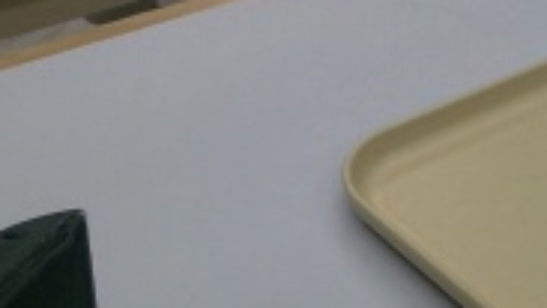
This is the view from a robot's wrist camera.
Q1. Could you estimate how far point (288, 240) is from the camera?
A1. Roughly 22.8 cm.

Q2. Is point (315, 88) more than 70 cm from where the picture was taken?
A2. No.

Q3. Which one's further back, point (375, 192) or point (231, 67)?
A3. Point (231, 67).

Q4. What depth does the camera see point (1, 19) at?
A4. Roughly 132.7 cm.

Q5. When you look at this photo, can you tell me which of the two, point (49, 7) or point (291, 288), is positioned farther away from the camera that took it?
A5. Point (49, 7).

